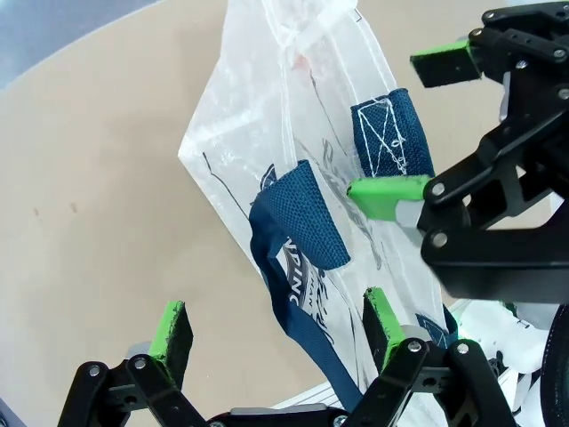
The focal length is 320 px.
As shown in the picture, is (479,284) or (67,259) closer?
(479,284)

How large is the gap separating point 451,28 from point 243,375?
64.6 centimetres

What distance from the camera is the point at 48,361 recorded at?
0.352 m

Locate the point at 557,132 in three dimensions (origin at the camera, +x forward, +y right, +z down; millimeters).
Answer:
(78, 90, -32)

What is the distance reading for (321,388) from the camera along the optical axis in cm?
48.9

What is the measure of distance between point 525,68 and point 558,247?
80 millimetres

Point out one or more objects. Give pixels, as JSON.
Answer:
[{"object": "navy strap handle", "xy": [302, 228]}]

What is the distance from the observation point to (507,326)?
1.993ft

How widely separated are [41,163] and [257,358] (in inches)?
15.60

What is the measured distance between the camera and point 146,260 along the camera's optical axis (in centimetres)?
36.9

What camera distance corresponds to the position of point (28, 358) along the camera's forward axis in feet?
1.117

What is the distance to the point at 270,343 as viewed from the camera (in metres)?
0.442

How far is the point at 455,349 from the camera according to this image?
94mm

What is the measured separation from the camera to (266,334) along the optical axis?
17.23 inches

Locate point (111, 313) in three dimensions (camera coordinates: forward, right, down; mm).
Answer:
(369, -236, 112)

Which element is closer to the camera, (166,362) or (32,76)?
(166,362)

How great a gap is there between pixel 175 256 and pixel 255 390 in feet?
0.806

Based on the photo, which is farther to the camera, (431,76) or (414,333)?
(431,76)
